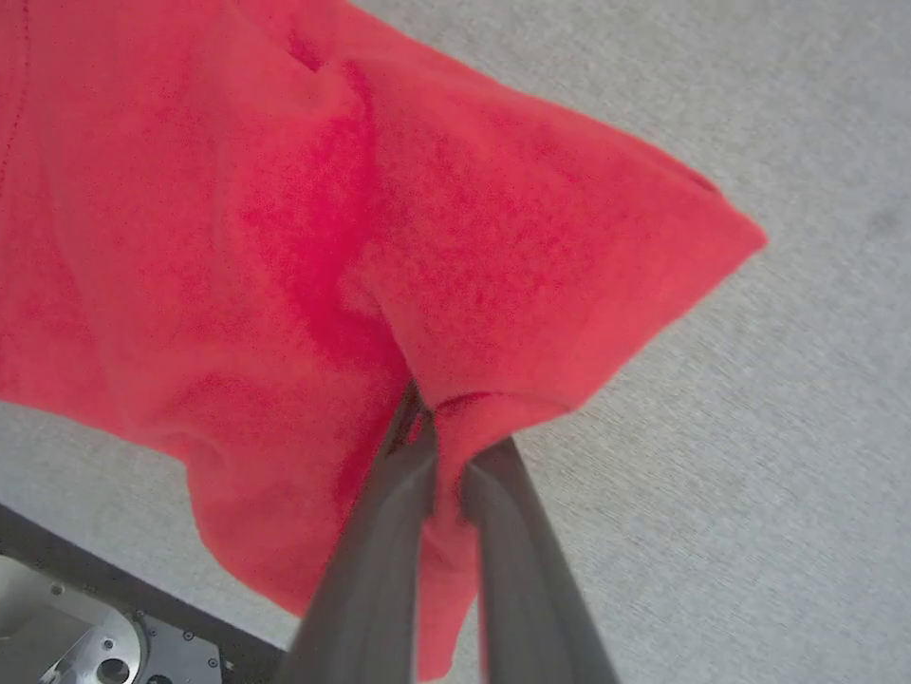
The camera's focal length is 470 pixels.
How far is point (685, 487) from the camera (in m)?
0.187
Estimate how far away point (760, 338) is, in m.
0.184
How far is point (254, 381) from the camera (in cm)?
13.5
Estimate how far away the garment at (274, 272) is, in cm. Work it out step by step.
Real span: about 15.1 cm
Edges: (166, 452), (413, 42)
Apparent span = sqrt((413 - 166)^2 + (452 - 42)^2) = 479 px
Distance from the camera = focal length * real span / apparent span = 470 * 15.1 / 479 = 14.8 cm
